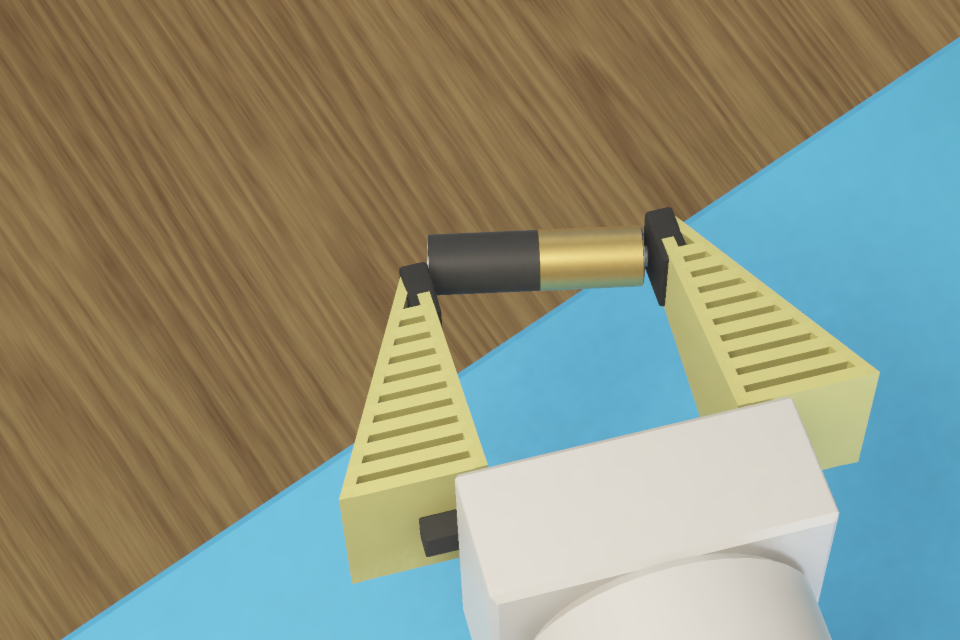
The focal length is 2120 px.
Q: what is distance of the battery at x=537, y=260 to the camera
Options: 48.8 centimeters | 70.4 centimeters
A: 48.8 centimeters
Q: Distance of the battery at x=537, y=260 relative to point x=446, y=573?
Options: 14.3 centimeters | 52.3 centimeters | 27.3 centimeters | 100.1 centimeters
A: 14.3 centimeters
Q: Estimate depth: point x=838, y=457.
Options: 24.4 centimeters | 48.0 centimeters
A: 48.0 centimeters
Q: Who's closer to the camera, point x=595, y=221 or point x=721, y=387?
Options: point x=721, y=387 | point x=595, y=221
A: point x=721, y=387
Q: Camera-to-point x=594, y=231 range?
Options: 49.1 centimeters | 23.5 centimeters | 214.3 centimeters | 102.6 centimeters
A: 49.1 centimeters
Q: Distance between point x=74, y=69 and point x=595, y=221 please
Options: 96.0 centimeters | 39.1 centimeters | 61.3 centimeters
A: 39.1 centimeters
